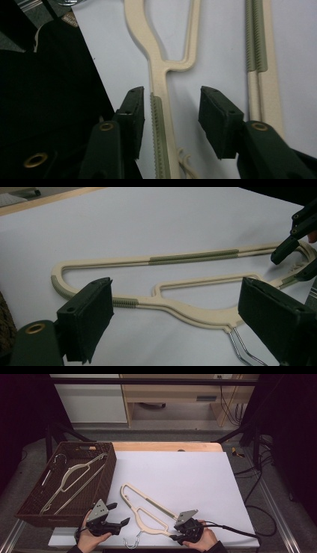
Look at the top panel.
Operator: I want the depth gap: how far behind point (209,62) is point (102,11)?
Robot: approx. 0.028 metres
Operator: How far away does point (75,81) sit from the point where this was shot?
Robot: approx. 0.232 metres
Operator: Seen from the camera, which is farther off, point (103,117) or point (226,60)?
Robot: point (103,117)
